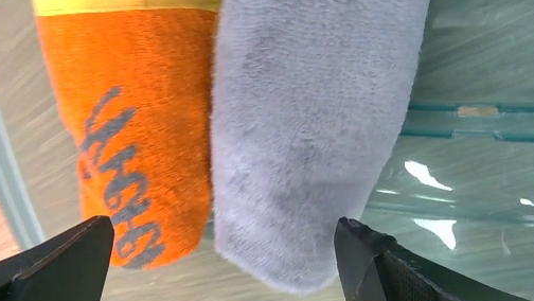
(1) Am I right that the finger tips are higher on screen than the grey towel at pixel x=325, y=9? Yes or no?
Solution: no
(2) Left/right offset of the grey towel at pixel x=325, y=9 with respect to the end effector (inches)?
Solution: right 1.2 in
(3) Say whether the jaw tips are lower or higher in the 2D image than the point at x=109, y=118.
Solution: lower
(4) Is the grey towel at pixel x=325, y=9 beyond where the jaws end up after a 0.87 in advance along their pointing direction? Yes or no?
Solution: yes
